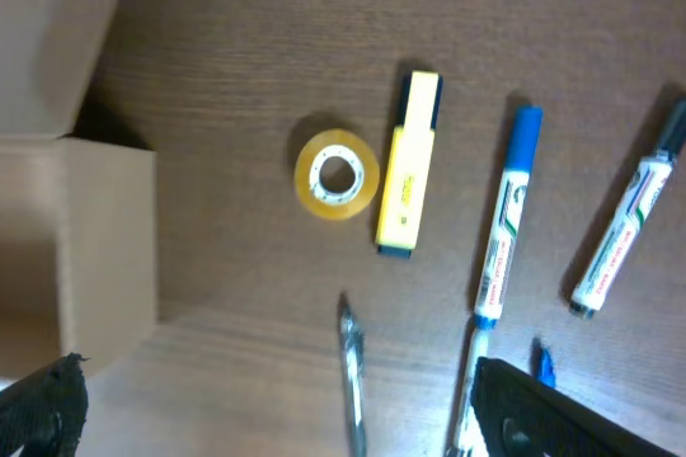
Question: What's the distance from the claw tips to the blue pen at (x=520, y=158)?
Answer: 22.5 centimetres

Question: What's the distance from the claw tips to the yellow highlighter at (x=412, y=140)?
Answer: 20.3 centimetres

